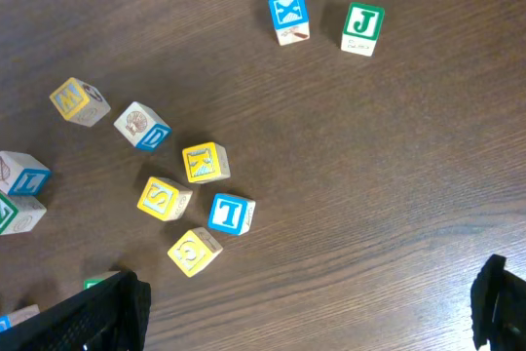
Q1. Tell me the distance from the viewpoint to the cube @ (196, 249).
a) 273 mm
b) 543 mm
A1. a

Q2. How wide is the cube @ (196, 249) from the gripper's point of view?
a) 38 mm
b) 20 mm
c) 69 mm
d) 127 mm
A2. a

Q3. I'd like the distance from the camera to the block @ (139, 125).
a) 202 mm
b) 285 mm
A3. b

